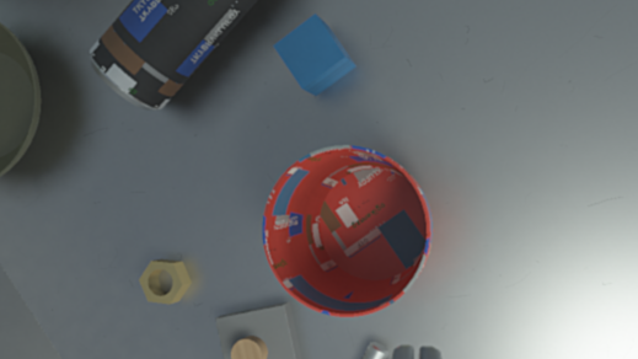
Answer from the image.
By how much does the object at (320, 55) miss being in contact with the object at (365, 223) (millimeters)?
48

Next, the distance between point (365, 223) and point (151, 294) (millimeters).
142

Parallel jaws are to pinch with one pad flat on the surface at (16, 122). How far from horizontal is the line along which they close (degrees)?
90

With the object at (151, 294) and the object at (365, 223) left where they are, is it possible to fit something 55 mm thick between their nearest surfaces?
yes

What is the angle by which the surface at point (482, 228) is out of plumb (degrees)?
90

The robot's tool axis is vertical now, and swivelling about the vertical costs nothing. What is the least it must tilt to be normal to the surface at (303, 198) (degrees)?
84

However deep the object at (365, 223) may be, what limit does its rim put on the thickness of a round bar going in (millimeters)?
81

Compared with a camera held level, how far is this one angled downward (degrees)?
75

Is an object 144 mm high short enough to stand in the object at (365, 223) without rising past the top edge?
no

